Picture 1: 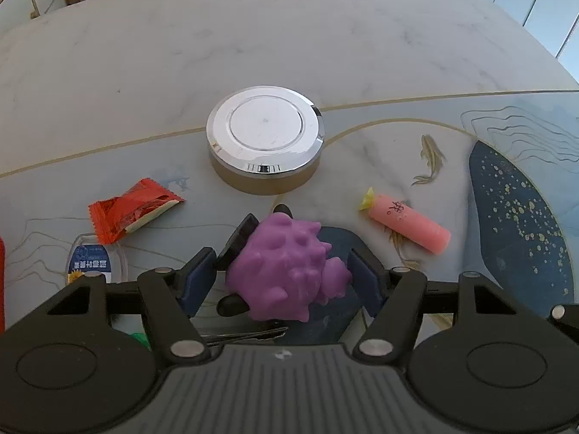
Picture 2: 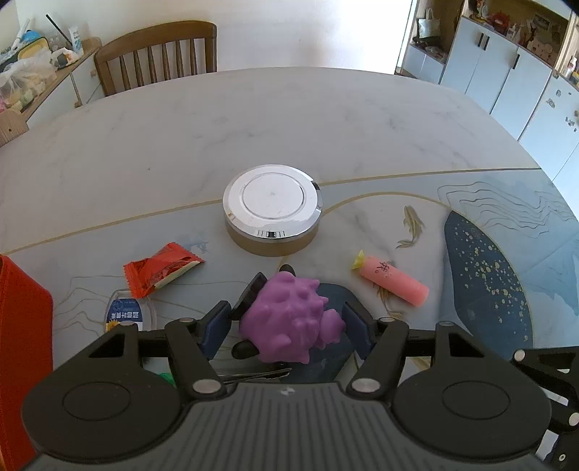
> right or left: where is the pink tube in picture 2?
right
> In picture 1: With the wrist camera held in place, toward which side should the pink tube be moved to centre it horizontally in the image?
left
